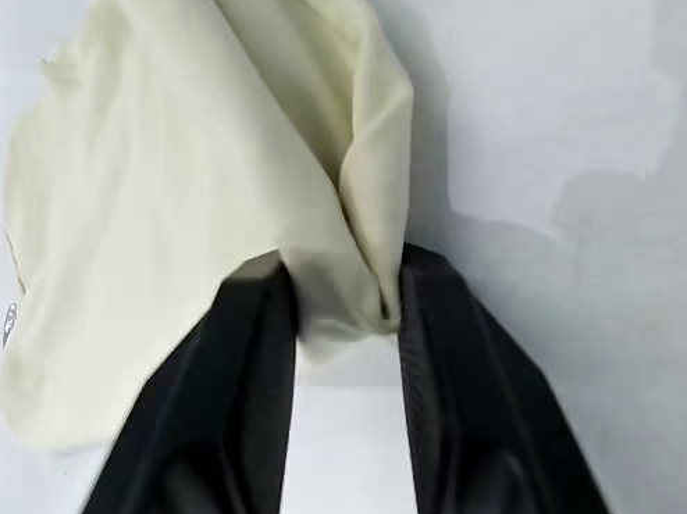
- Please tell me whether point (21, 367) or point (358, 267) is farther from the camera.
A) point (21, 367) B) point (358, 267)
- A
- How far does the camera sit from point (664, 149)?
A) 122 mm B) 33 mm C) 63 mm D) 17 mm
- C
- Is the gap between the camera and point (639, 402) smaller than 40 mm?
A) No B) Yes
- A
